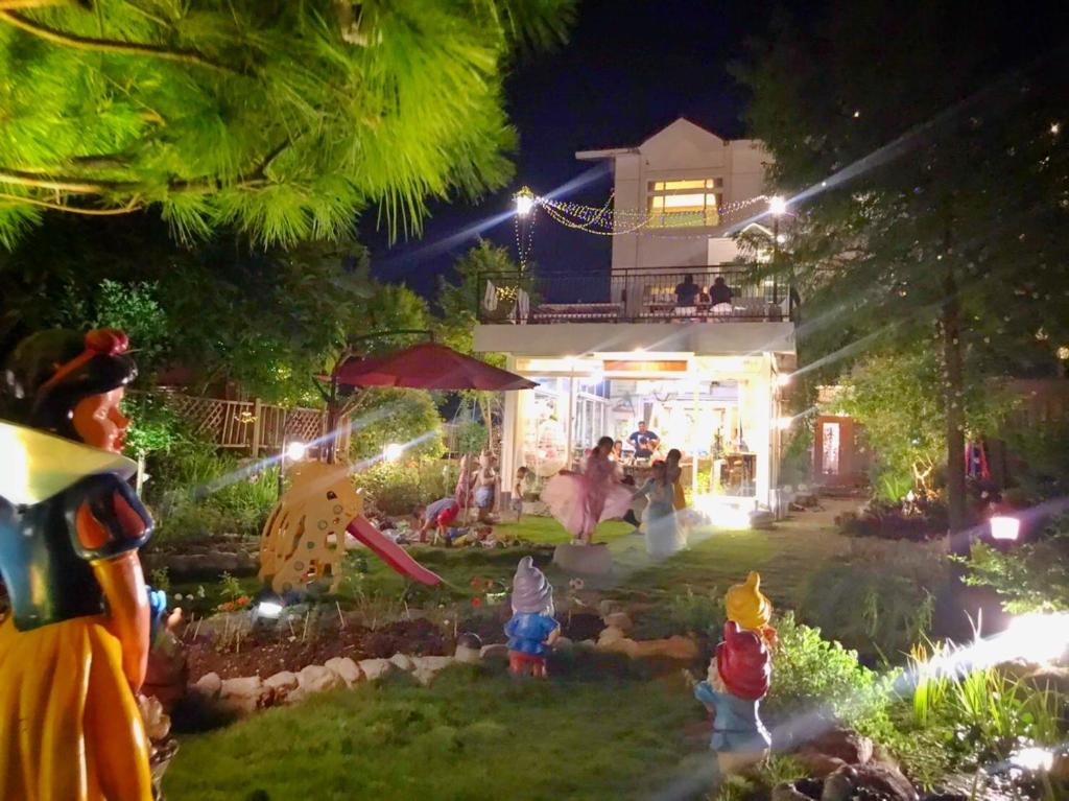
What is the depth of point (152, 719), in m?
3.416
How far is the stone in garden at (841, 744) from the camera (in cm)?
368.9
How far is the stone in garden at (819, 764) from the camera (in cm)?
347.3
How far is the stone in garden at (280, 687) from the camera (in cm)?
435.5
